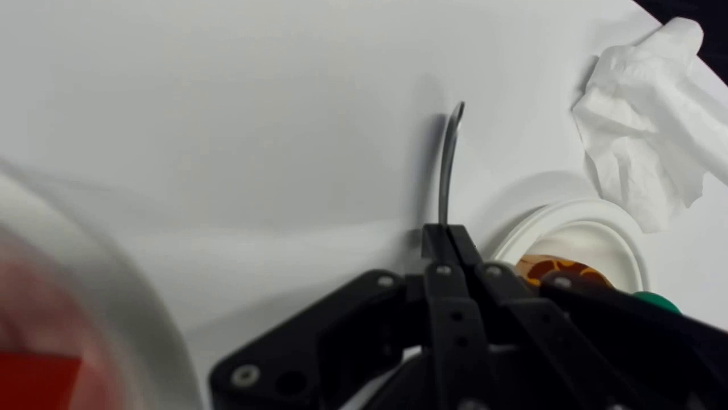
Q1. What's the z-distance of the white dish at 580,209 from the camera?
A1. around 8.4 in

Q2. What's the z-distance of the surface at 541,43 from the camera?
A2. around 7.9 in

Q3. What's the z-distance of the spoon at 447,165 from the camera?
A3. around 7.2 in

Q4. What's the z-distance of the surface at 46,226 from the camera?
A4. around 4.8 in

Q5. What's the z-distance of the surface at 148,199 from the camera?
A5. around 5.3 in

